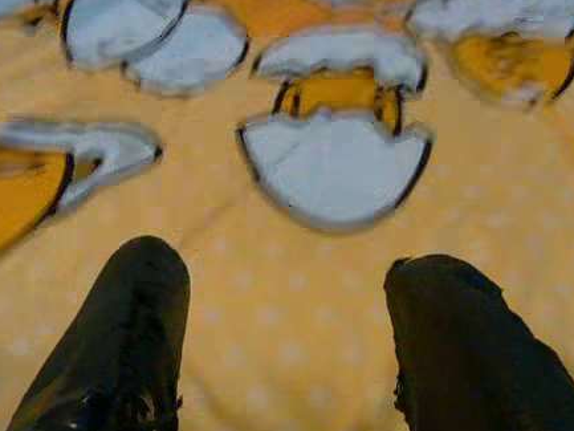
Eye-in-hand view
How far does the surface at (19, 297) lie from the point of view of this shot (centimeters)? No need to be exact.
About 27 cm.
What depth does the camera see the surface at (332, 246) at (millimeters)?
It's about 320 mm away.
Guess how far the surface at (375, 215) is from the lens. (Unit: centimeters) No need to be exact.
34 cm or so.
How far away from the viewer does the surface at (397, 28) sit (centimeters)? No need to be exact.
The camera is 51 cm from the surface at (397, 28).
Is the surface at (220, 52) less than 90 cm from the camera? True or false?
true
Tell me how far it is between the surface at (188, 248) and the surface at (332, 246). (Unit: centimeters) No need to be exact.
I'd say 8 cm.
